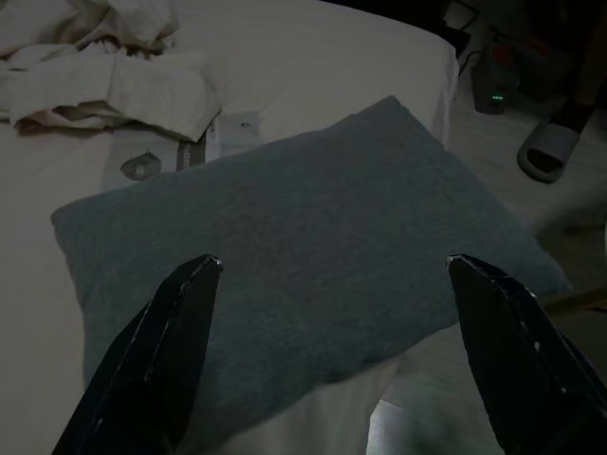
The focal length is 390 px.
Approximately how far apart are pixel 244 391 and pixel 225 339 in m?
0.034

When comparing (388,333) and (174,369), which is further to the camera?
(388,333)

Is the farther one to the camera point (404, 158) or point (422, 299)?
point (404, 158)

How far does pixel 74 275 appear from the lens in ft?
1.072

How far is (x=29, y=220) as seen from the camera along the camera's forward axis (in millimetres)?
459

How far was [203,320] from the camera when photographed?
0.099 m

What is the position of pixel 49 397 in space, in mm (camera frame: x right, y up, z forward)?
(-230, -149, 345)

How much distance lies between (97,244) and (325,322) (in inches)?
8.04

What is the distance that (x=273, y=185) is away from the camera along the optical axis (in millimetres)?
337

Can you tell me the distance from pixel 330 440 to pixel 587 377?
0.303m

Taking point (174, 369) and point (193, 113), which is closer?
point (174, 369)

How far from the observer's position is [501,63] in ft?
3.709

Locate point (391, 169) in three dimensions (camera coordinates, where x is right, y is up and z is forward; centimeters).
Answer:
(7.5, 5.4, 35.7)

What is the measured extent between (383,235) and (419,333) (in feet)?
0.253

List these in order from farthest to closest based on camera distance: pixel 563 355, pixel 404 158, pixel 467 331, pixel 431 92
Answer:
1. pixel 431 92
2. pixel 404 158
3. pixel 467 331
4. pixel 563 355

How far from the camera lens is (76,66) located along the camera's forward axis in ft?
1.744

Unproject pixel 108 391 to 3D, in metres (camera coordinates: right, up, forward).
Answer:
(-0.033, -0.027, 0.065)

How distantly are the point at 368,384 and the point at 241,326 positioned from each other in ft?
0.547

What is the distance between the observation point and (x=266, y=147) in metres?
0.395

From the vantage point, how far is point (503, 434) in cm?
8.2

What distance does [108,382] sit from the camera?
67 mm

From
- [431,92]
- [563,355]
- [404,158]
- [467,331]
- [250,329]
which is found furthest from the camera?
[431,92]
